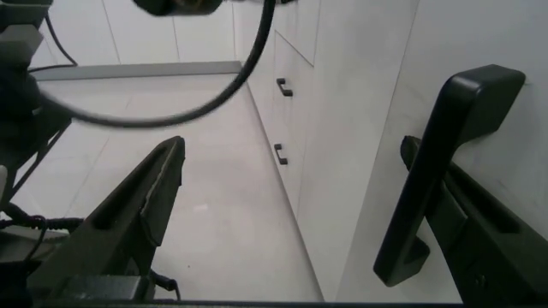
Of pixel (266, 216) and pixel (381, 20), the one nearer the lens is pixel (381, 20).
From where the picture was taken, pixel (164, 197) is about 10.0 cm away.
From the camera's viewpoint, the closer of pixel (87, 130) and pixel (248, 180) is pixel (248, 180).
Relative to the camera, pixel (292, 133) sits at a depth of 76.7 cm.
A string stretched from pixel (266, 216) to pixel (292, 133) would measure 34.2 cm.
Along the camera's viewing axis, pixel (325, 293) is 56.8 cm out.
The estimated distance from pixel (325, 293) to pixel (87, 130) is 139.5 cm.
